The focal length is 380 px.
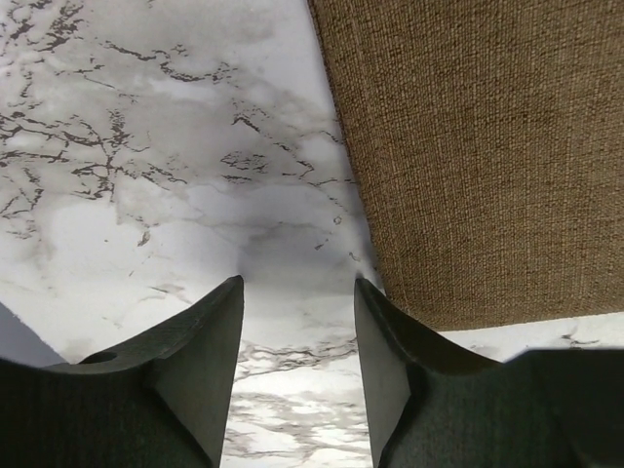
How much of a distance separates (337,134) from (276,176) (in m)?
0.025

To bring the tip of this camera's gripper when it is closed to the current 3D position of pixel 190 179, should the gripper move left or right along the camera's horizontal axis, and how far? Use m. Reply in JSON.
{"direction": "left", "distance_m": 0.035}

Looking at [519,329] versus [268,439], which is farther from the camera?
[268,439]

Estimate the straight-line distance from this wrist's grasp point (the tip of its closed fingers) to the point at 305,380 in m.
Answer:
0.074

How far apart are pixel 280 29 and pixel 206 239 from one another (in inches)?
3.05

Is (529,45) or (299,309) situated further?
(299,309)

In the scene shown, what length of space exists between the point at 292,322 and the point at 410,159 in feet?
0.297

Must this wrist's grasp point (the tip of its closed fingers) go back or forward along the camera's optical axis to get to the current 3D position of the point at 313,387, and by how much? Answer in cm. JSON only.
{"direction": "forward", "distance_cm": 5.3}

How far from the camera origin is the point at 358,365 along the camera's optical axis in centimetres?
18.6

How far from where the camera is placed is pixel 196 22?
0.319 ft

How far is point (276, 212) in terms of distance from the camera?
0.132 m

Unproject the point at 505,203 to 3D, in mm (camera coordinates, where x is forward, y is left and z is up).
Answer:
(119, -60, 11)

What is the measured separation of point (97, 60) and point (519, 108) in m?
0.117

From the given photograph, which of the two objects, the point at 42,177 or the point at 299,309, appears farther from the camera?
the point at 299,309

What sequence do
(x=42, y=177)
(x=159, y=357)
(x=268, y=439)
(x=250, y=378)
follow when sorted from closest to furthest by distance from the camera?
1. (x=159, y=357)
2. (x=42, y=177)
3. (x=250, y=378)
4. (x=268, y=439)

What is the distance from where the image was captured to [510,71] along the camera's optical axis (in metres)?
0.097

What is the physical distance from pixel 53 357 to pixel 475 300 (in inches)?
8.57

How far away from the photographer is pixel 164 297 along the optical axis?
0.166 m

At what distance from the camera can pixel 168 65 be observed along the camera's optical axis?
0.342 feet

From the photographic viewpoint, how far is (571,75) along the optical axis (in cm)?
9.7

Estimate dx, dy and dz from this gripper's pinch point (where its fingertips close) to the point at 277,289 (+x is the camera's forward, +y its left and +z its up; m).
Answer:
(0.008, 0.009, -0.002)

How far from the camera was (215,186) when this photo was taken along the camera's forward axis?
0.128 metres

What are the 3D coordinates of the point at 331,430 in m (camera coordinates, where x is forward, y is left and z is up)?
(0.231, -0.010, -0.117)

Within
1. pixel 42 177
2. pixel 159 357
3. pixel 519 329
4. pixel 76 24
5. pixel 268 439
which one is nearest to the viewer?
pixel 159 357

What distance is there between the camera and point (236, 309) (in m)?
0.133

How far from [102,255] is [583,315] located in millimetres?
189

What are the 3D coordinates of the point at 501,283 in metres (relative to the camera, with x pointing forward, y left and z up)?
(0.136, -0.067, -0.016)
